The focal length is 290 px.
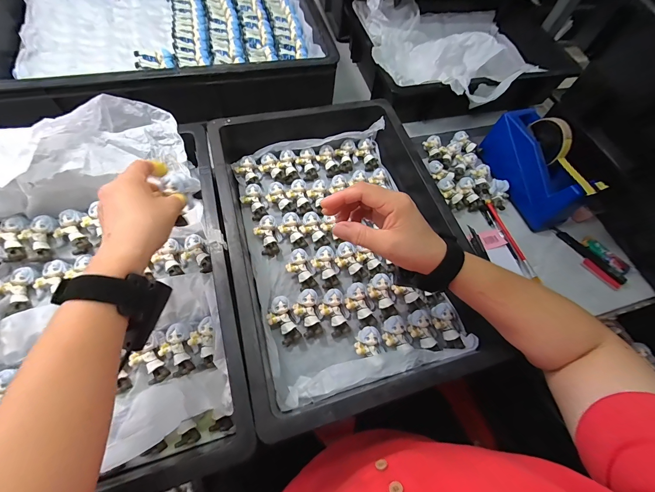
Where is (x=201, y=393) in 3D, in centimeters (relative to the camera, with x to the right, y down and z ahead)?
(-13.6, 16.0, 31.8)

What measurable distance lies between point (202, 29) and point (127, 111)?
0.27 metres

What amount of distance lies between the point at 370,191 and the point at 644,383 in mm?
288

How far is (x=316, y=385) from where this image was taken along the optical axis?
35.0 centimetres

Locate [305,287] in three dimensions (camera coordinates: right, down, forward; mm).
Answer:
(-32, 61, 431)

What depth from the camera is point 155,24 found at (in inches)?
24.30

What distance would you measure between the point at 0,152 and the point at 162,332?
11.39 inches

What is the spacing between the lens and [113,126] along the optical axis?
45.4cm

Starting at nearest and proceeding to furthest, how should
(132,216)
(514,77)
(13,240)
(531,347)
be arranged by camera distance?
1. (132,216)
2. (531,347)
3. (13,240)
4. (514,77)

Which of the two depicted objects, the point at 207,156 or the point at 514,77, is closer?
the point at 207,156

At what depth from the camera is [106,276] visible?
0.765 ft

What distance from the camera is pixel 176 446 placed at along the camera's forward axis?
1.085 feet

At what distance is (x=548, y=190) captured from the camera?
0.46m

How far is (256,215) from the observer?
0.48 meters

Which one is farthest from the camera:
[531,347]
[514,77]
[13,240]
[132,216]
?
[514,77]

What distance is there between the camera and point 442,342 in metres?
0.41

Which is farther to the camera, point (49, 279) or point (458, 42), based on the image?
point (458, 42)

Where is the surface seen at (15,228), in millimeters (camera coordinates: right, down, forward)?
(-419, -23, 394)

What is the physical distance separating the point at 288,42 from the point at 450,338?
62.1 cm

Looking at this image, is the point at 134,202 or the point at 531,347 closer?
the point at 134,202

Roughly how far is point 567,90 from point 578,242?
10.54 inches

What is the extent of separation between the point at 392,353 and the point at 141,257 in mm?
313

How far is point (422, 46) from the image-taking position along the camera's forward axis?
61.6 centimetres
